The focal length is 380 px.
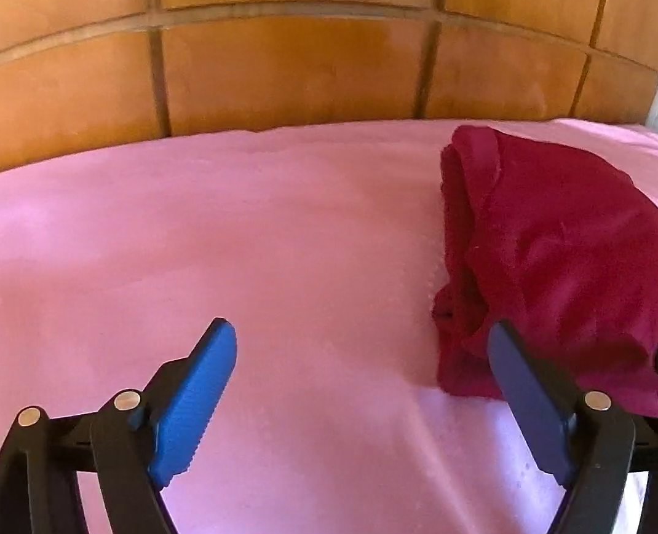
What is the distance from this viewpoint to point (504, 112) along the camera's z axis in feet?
1.872

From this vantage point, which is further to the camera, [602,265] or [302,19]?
[302,19]

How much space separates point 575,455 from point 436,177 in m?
0.333

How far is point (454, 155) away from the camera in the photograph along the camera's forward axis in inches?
10.63

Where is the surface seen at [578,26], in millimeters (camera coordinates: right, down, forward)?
(440, -422, 458)

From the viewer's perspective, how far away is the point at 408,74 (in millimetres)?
481

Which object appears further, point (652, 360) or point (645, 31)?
point (645, 31)

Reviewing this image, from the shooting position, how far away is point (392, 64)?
0.465 m

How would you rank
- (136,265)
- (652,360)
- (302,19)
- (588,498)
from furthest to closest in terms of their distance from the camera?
(302,19)
(136,265)
(652,360)
(588,498)

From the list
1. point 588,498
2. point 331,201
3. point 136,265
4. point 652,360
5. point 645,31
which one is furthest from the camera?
point 645,31

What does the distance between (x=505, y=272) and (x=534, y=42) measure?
1.804 feet

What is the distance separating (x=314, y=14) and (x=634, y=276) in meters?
0.439

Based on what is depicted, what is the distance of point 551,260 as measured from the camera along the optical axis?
0.174 metres

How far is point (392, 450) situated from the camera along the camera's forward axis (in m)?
0.161

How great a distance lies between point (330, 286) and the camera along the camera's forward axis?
238 mm

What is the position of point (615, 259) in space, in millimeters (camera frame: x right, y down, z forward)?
(166, 0, 174)

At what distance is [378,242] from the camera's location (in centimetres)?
27.0

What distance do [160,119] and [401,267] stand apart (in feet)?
1.241

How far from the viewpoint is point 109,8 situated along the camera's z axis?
0.307 meters

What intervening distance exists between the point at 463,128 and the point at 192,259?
0.767 feet

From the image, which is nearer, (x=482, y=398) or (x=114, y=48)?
(x=482, y=398)

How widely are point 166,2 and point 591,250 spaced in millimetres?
479

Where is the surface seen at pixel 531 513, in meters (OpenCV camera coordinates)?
(0.091, 0.122, 0.133)
